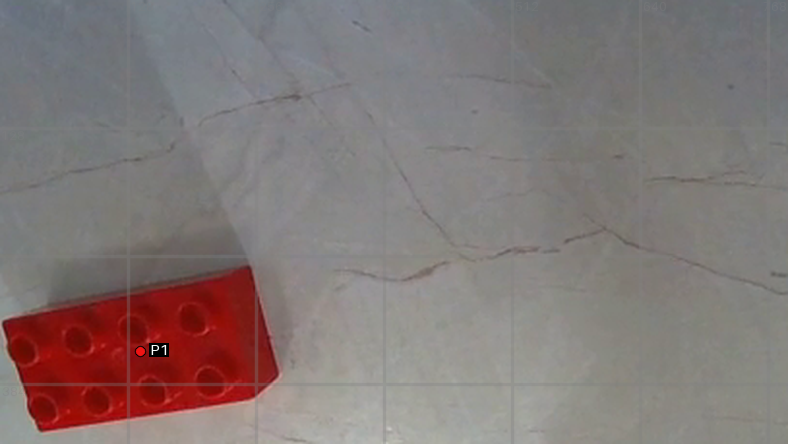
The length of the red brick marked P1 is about 6.6 cm.
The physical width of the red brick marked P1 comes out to 3.1 cm.
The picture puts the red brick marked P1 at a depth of 19.1 cm.
